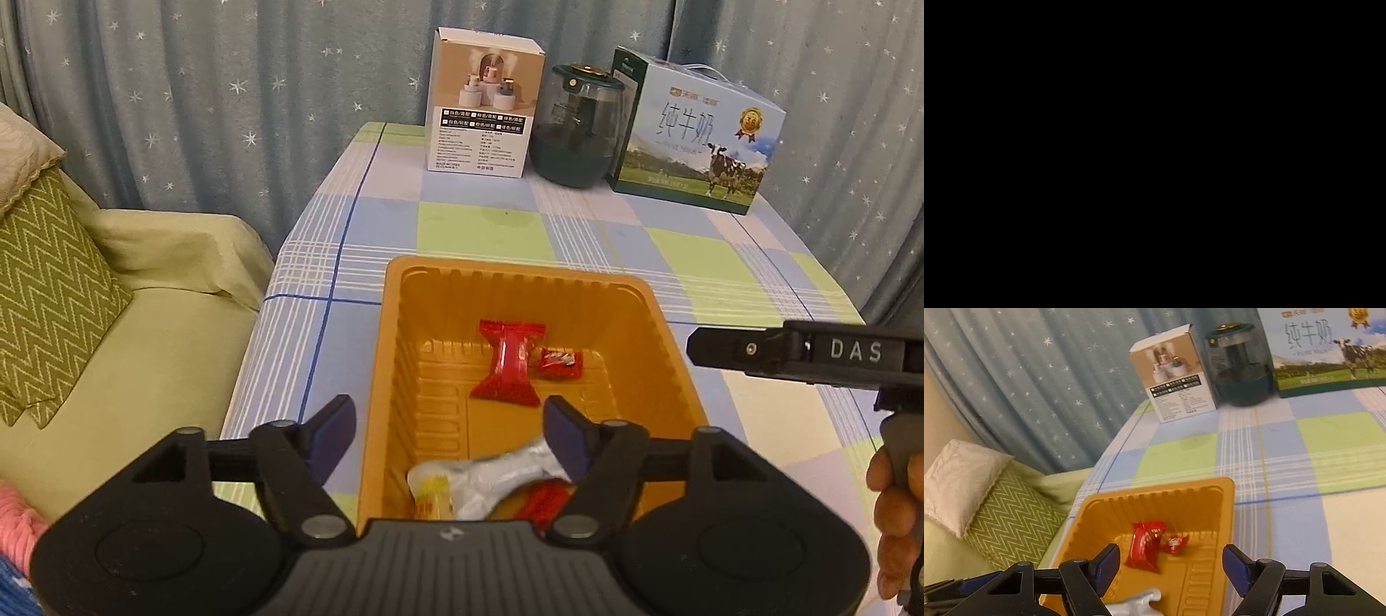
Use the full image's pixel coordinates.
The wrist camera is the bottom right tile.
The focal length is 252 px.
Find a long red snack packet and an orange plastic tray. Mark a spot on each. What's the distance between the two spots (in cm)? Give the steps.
Long red snack packet: at (1146, 545), depth ≈ 29.9 cm
Orange plastic tray: at (1159, 496), depth ≈ 30.6 cm
Difference in the image plane ≈ 6.1 cm
Depth difference = 30.6 − 29.9 = 0.7 cm
Straight-line distance = √(difference in the image plane² + depth difference²) = √(6.1² + 0.7²) = 6.1 cm
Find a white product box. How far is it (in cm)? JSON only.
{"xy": [1177, 380], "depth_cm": 48.6}
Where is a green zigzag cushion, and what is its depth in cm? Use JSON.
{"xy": [1008, 518], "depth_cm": 86.0}
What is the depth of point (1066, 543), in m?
0.303
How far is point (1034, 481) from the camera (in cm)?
105.5
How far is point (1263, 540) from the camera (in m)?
0.275
